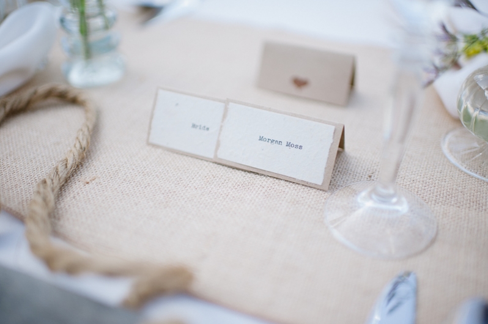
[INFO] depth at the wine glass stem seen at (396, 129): 233 millimeters
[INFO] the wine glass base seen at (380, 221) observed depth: 262 millimeters
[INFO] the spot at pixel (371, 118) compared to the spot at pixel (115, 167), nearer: The spot at pixel (115, 167)
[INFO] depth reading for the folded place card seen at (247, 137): 294 millimeters
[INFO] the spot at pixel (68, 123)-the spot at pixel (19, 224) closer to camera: The spot at pixel (19, 224)
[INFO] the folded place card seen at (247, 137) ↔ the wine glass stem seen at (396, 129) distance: 94 millimeters
